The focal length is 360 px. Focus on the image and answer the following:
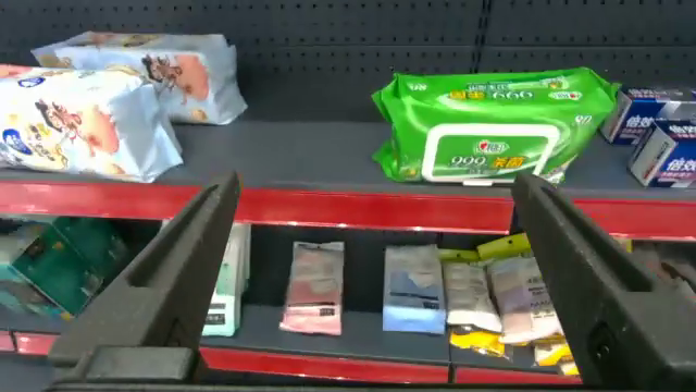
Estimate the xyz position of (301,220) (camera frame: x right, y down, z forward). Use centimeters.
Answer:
(-4.5, 2.6, 38.1)

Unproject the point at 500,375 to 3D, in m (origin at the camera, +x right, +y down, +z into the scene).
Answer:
(0.264, 0.301, 0.602)

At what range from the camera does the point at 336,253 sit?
780 mm

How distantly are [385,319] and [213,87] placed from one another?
19.12 inches

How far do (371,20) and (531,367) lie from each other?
0.620 m

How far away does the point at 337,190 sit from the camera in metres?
0.367

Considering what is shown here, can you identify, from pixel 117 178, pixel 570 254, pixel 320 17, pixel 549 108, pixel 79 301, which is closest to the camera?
pixel 570 254

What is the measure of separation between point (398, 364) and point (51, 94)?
0.617 meters

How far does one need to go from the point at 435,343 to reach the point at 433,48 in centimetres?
50.5

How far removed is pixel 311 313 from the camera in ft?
2.215

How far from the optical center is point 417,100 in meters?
0.303

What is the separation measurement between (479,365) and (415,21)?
56.8 cm

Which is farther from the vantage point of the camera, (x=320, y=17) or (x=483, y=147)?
(x=320, y=17)

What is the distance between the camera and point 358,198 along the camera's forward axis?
1.191 feet

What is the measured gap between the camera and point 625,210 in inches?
13.34

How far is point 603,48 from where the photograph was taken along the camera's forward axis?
52.5 centimetres

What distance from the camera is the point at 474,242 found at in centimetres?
77.8

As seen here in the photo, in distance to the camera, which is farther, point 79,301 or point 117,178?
point 79,301

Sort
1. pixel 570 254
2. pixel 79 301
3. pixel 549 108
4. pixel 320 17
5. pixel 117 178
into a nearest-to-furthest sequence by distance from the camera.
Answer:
pixel 570 254 < pixel 549 108 < pixel 117 178 < pixel 320 17 < pixel 79 301

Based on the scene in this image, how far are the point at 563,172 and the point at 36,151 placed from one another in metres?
0.547

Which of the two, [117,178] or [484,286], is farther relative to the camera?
[484,286]

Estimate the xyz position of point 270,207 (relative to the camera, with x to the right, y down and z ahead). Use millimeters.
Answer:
(-78, 12, 381)

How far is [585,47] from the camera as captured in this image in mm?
526
